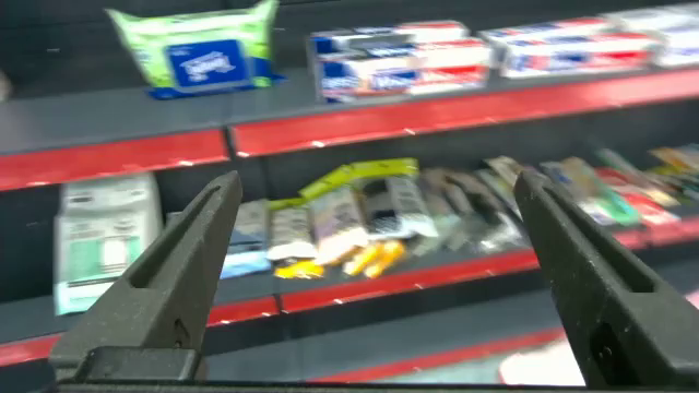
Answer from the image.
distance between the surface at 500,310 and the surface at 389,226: 0.570 m
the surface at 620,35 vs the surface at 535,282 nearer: the surface at 620,35
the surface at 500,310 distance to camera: 1.081 m
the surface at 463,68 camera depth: 0.481 m
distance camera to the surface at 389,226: 0.752 m
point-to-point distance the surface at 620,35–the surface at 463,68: 0.242 m
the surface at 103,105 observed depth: 0.526 m
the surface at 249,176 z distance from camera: 0.876 m
